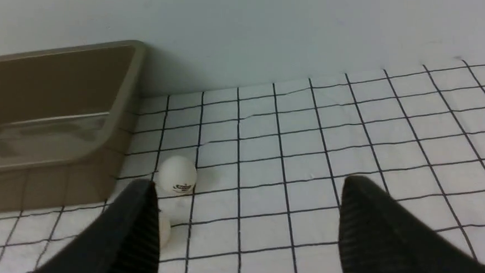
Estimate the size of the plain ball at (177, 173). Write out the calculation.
Actual size: about 3.8 cm
Edges: (174, 193), (180, 156)
Apparent size = sqrt((180 - 174)^2 + (193 - 156)^2) = 37 px
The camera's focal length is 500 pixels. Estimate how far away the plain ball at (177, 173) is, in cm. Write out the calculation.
Distance = focal length * actual size / apparent size = 500 * 3.8 / 37 = 51.4 cm
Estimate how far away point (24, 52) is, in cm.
68.4
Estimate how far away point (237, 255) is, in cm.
45.5
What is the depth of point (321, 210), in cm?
48.2
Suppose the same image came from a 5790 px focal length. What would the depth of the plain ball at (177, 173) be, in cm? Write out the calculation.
Distance = focal length * actual size / apparent size = 5790 * 3.8 / 37 = 594.6 cm
